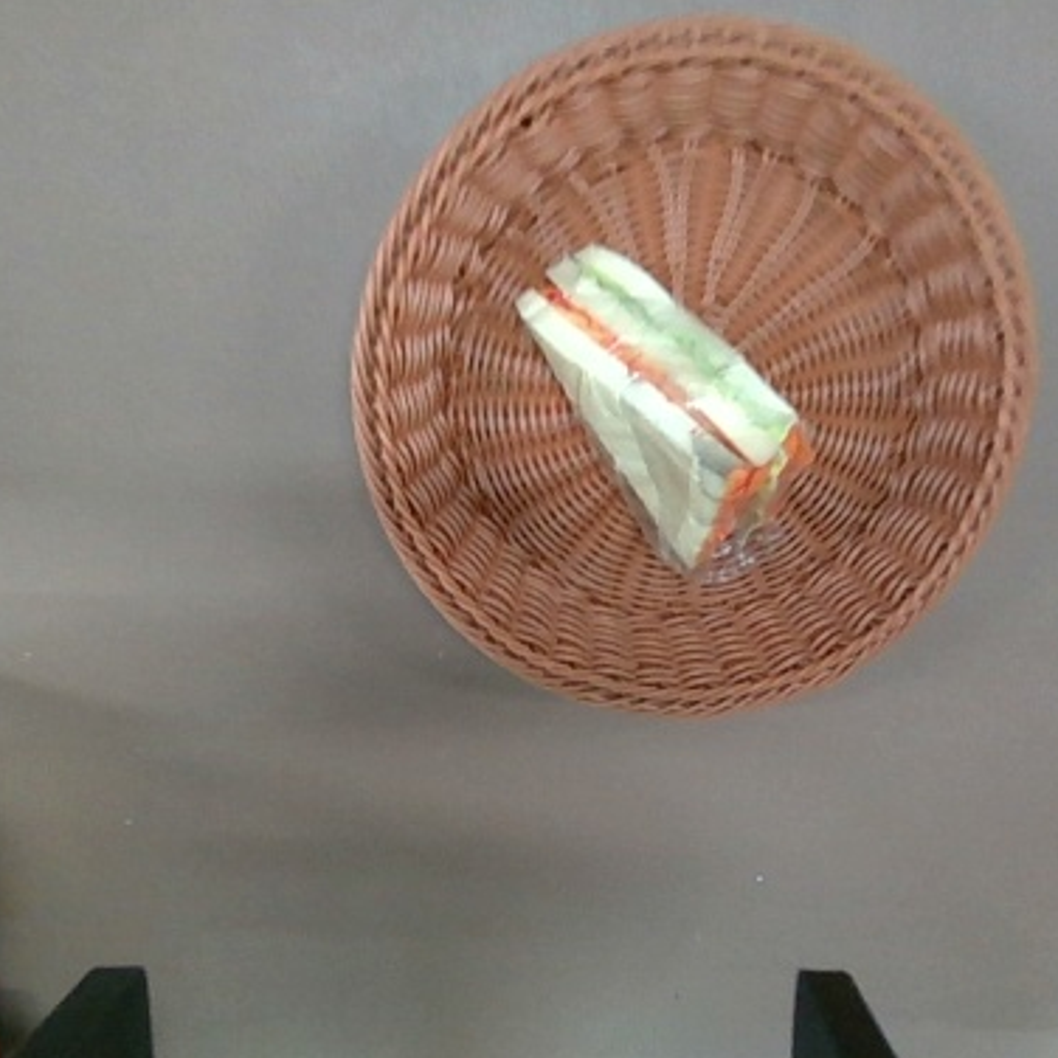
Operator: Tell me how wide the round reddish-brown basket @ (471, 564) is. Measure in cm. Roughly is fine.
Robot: Approx. 29 cm
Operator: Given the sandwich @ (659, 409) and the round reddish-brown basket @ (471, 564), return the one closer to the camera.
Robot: The sandwich
